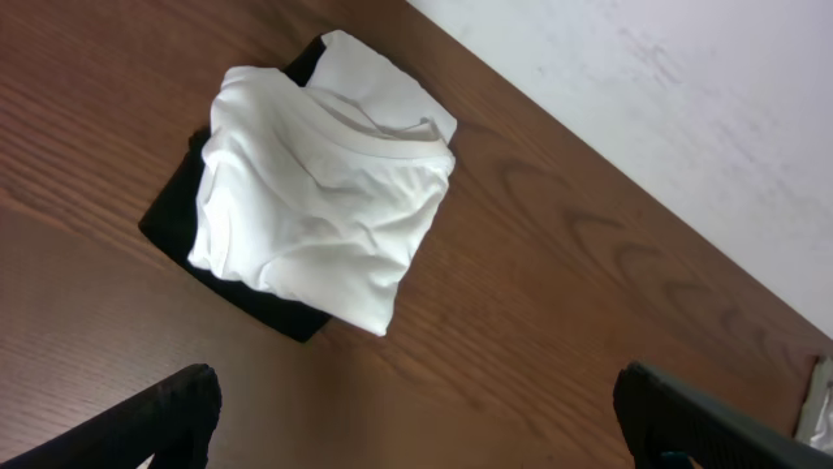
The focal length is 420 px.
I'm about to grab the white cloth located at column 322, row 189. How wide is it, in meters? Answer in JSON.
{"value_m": 0.179}
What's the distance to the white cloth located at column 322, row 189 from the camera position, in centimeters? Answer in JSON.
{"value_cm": 32.5}
